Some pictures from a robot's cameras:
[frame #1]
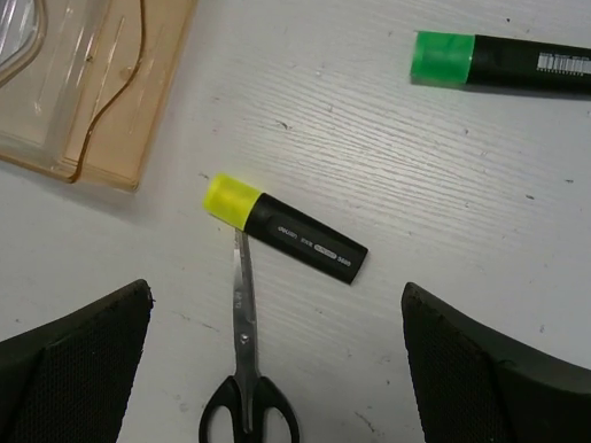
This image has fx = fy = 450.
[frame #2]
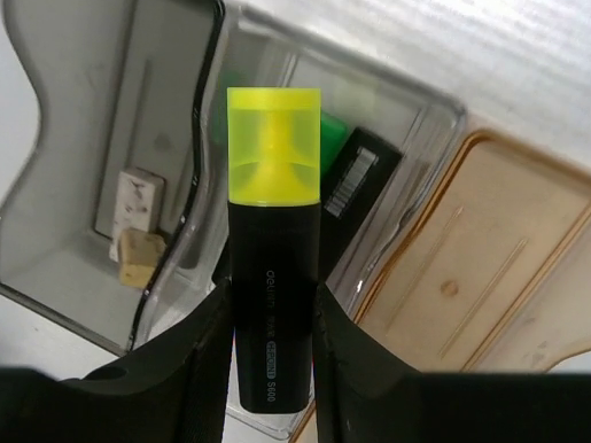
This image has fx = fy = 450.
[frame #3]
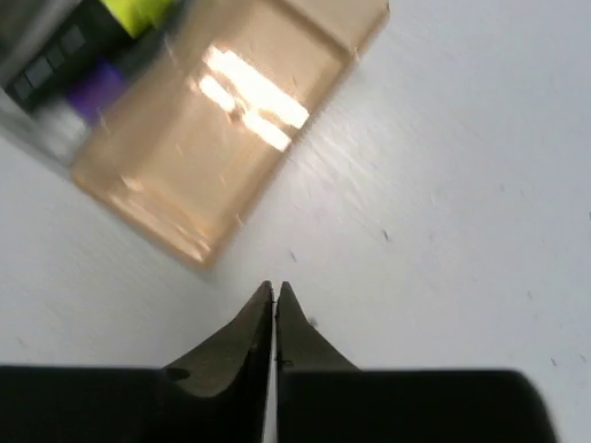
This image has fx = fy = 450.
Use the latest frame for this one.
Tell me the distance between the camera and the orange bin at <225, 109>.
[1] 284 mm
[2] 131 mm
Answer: 1
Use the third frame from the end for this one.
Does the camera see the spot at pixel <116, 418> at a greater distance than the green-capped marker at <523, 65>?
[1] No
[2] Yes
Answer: 1
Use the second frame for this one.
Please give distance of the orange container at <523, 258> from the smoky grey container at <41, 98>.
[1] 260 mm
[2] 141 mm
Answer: 1
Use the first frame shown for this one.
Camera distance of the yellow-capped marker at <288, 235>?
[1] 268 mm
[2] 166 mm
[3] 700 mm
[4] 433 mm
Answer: 1
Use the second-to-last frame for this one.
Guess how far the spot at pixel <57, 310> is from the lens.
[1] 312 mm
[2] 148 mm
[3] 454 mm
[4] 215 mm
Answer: 4
